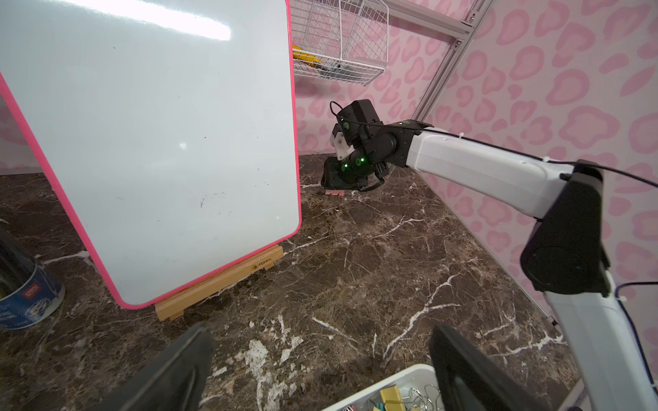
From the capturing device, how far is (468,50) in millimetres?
661

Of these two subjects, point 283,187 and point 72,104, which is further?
point 283,187

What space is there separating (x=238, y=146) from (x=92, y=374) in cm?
32.2

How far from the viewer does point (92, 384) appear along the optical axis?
0.917ft

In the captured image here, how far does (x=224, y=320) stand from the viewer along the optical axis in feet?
1.18

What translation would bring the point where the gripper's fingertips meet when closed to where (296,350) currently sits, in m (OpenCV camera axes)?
(-0.039, 0.163, 0.264)

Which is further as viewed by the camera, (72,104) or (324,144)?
(324,144)

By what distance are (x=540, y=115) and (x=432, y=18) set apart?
1.124 feet

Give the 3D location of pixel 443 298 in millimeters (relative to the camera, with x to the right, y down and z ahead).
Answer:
(261, 188, 492)

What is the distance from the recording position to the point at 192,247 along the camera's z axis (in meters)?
0.32

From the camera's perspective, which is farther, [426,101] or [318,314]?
[426,101]

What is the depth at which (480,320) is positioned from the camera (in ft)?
1.58

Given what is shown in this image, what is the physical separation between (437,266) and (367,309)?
0.23 meters

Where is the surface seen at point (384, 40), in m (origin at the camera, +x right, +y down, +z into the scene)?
(0.147, -0.359, 0.538)

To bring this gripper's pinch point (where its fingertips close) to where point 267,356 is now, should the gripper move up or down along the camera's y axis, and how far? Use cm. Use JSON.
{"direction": "down", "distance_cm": 16.2}

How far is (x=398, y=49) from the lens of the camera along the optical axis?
62.0 cm

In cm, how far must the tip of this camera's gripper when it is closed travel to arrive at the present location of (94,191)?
27.8

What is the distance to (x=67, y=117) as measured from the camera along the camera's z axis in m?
0.21

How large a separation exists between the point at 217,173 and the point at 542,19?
76.0 centimetres

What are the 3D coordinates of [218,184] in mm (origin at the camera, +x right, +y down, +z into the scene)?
(-141, -25, 314)

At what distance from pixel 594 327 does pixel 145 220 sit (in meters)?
0.51

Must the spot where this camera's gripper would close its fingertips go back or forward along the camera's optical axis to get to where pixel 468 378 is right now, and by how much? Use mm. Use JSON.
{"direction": "back", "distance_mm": 19}

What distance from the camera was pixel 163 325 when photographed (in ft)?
1.10

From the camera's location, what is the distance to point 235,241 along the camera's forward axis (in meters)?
0.36

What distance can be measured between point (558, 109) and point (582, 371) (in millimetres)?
529

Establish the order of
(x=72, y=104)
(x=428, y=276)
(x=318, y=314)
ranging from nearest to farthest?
(x=72, y=104) → (x=318, y=314) → (x=428, y=276)

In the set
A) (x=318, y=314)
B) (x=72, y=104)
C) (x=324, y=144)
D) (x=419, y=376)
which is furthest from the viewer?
(x=324, y=144)
